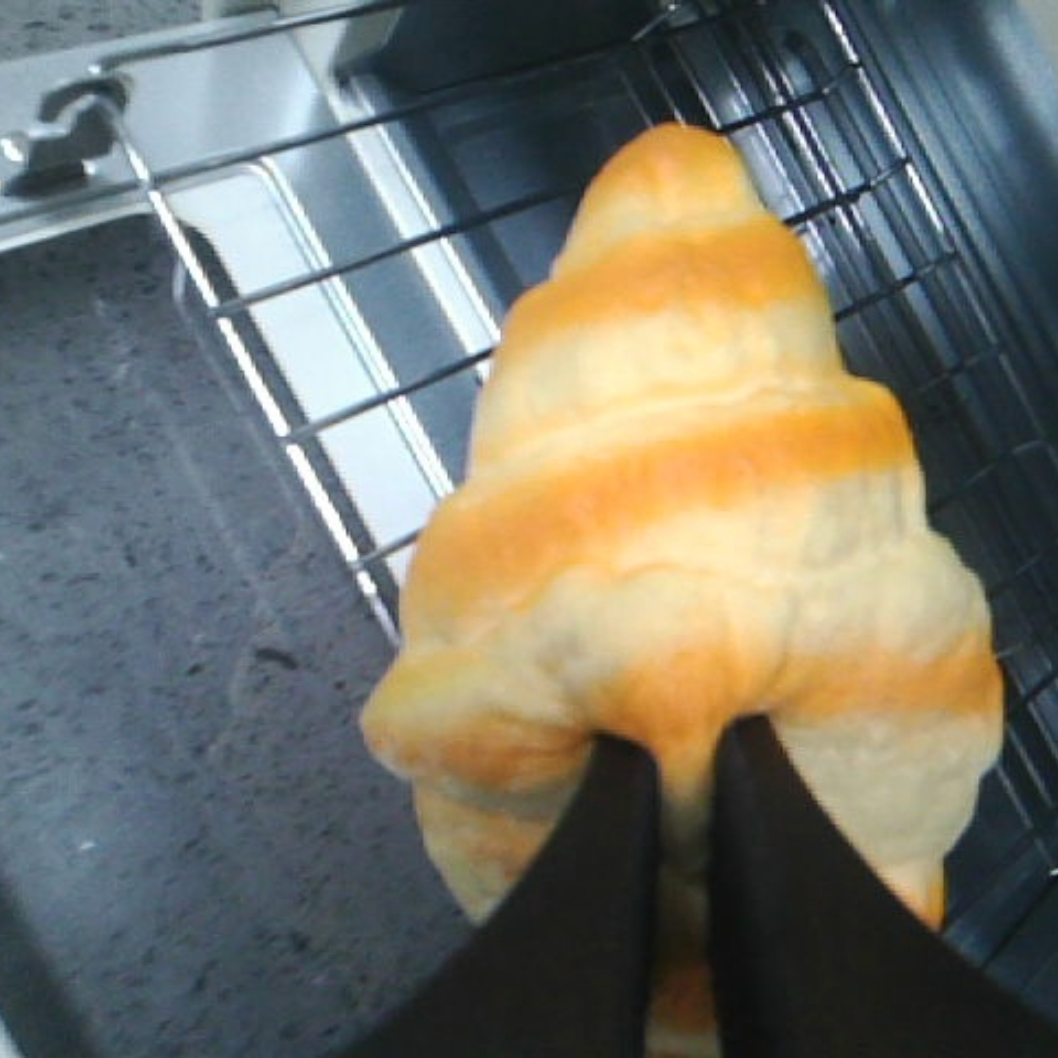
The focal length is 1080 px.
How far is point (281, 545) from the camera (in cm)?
24.6
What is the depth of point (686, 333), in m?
0.123
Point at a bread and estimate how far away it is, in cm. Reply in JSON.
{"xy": [684, 545], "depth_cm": 11.4}
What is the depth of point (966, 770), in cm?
12.5
